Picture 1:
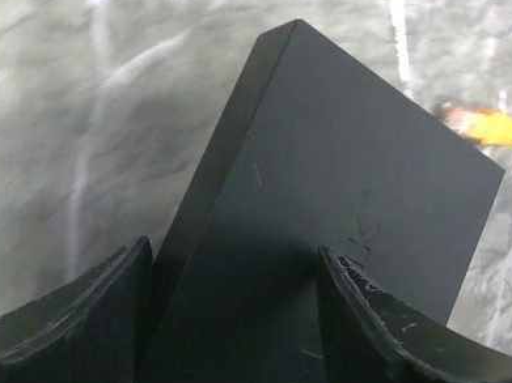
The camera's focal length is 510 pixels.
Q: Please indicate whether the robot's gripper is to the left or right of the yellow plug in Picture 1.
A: left
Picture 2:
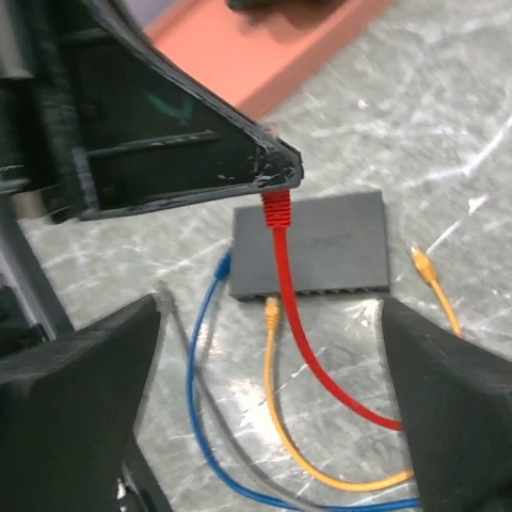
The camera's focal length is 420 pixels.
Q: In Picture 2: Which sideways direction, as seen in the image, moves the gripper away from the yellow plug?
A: left
